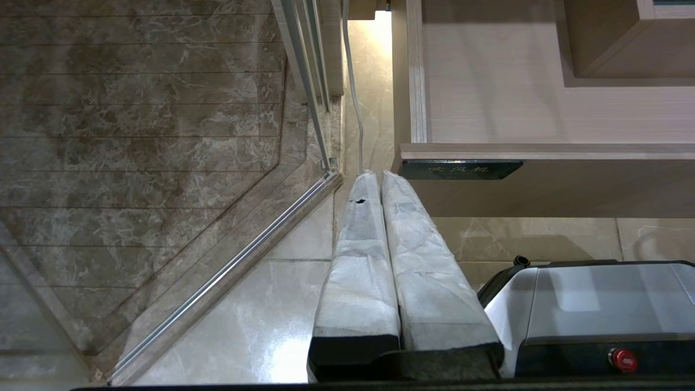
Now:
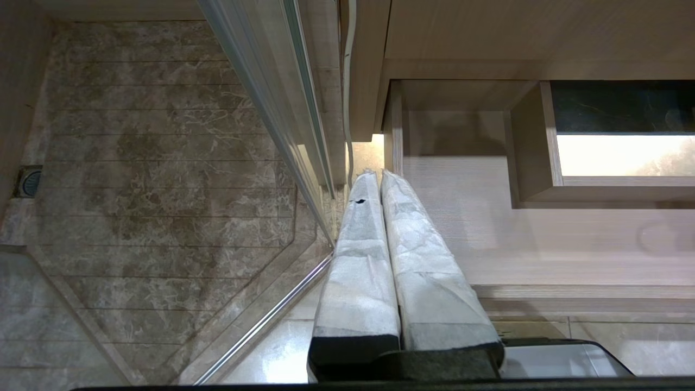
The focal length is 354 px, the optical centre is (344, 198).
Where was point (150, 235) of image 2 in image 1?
[102, 159]
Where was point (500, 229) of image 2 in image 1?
[549, 113]
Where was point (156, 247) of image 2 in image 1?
[109, 173]
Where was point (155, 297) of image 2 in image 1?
[106, 231]
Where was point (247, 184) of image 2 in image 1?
[223, 99]
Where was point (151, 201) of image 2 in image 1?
[105, 119]
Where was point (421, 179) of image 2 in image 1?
[439, 55]
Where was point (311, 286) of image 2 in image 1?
[301, 216]
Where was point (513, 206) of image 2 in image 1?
[566, 83]
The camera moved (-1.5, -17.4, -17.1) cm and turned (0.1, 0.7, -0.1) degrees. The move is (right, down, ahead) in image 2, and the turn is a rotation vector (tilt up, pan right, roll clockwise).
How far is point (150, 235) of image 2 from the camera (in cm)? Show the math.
Match in image 1: (102, 159)
Lens distortion: small
Corrected for the turn = (102, 159) rotated by (-0.1, -0.7, 0.1) degrees = (96, 159)
Shift in y = 159 - 235 = -76 px
Pixels from centre = 159 - 198 = -39 px
Depth = (focal length · move down - pixels from centre · move ahead) / shift = (354 · (-17.4) - (-39) · (-17.1)) / (-76) = (-6159.6 - 666.9) / (-76) = -6826.5 / (-76) = 89.8 cm
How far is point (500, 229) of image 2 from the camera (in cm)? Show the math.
Match in image 1: (549, 113)
Lens distortion: small
Corrected for the turn = (549, 113) rotated by (-0.1, -0.7, 0.1) degrees = (543, 115)
Shift in y = 115 - 229 = -114 px
Pixels from centre = 115 - 198 = -83 px
Depth = (focal length · move down - pixels from centre · move ahead) / shift = (354 · (-17.4) - (-83) · (-17.1)) / (-114) = (-6159.6 - 1419.3) / (-114) = -7578.9 / (-114) = 66.5 cm
